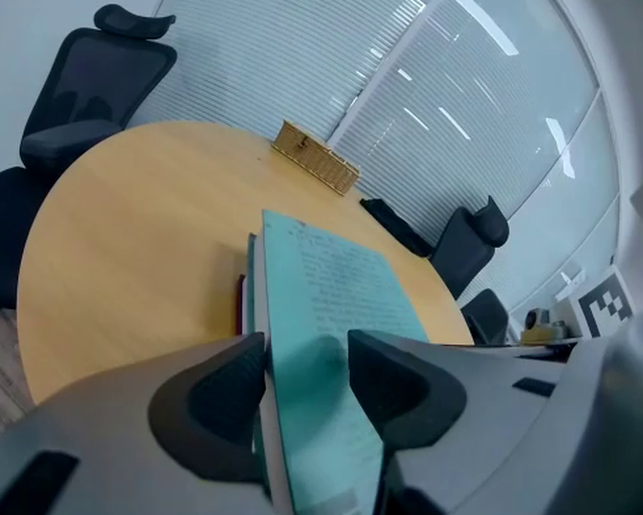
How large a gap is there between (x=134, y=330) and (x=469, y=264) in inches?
50.32

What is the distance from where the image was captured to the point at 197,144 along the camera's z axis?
12.19 inches

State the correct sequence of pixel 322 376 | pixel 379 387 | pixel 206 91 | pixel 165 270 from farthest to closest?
1. pixel 206 91
2. pixel 165 270
3. pixel 322 376
4. pixel 379 387

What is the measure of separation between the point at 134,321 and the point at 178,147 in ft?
1.04

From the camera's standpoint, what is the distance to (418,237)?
70.2cm

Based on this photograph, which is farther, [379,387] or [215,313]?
[215,313]

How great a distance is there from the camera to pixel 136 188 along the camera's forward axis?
0.551 feet

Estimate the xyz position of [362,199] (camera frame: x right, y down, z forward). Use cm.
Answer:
(15.0, -20.8, 69.8)

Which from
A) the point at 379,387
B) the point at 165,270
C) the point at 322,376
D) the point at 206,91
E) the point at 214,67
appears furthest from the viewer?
the point at 206,91

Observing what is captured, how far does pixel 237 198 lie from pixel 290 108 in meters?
0.63

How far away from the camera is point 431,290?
1.764 feet

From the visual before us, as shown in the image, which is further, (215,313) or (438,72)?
(438,72)

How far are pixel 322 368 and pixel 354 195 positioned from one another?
0.70 meters

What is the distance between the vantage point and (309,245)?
5.18 inches

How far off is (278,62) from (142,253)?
0.84 metres

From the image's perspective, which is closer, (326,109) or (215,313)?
(215,313)

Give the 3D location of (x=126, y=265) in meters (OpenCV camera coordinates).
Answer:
(-0.161, 0.011, 0.121)

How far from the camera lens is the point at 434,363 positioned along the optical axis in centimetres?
5.8

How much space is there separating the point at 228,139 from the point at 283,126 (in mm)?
198

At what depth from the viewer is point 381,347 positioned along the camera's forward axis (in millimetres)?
75

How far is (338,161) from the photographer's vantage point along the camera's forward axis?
56.7 centimetres

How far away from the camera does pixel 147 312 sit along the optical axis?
115 mm

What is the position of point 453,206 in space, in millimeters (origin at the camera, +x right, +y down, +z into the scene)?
(680, -247, 902)
